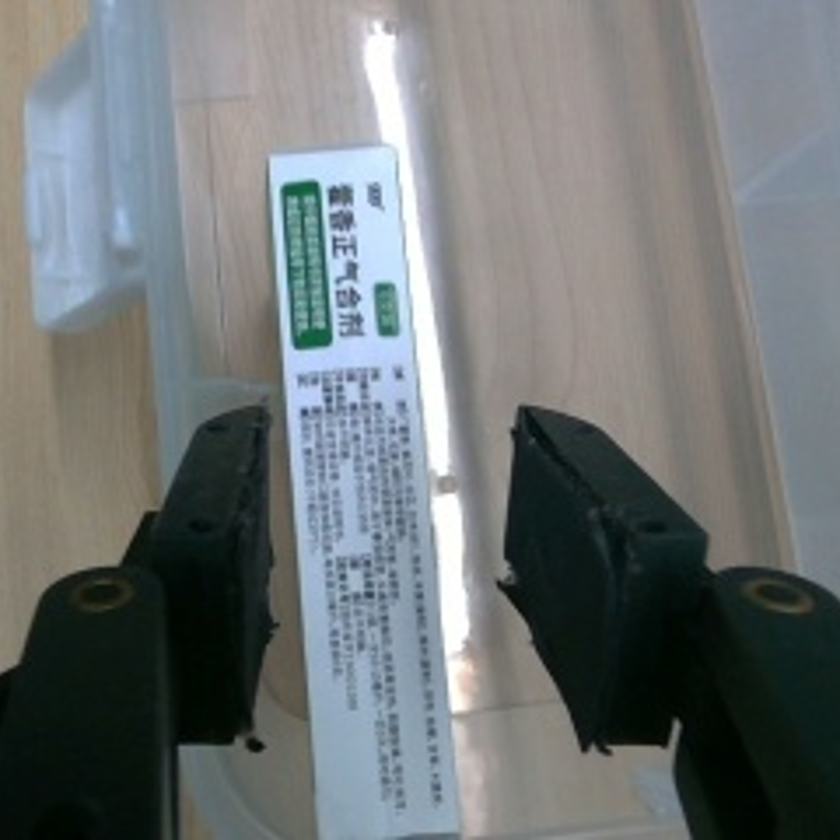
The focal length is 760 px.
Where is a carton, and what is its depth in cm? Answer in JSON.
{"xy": [358, 491], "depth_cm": 15.0}
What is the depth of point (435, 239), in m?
0.259
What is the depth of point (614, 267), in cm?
26.0
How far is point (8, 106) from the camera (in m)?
0.260
